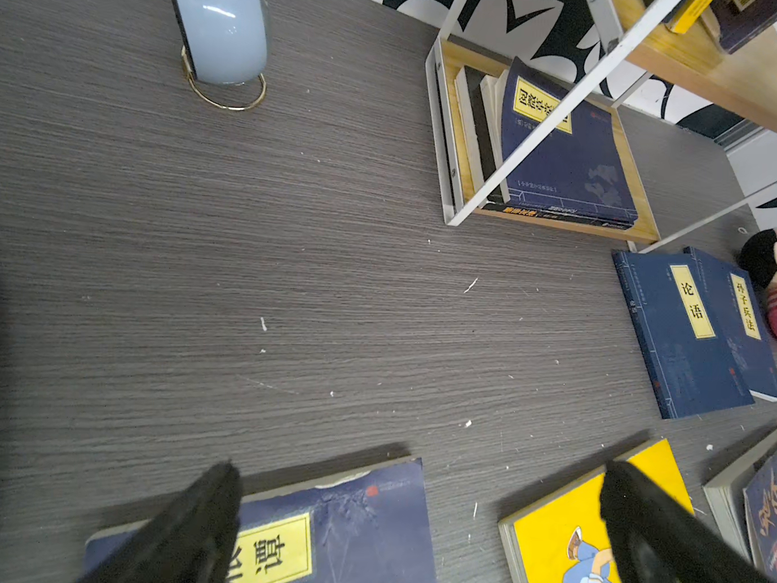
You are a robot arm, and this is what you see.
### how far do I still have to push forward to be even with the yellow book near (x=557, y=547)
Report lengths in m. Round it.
approx. 0.11 metres

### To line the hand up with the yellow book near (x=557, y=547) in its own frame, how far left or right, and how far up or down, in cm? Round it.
right by 11 centimetres, down by 22 centimetres

